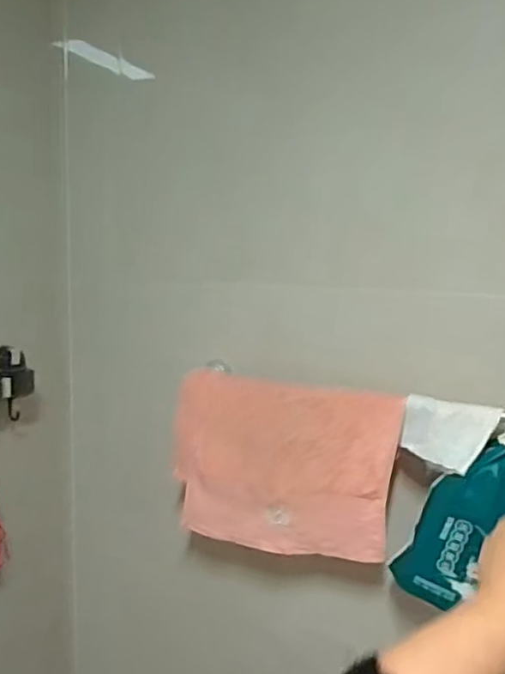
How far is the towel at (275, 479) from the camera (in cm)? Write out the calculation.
Endpoints: (174, 451), (391, 480)
Real size ≈ 34.0 cm
Apparent size = √((391 - 174)² + (480 - 451)²) = 219 px
Focal length ≈ 640 px
Depth = focal length · real size / apparent size = 640 · 34.0 / 219 = 99.4 cm
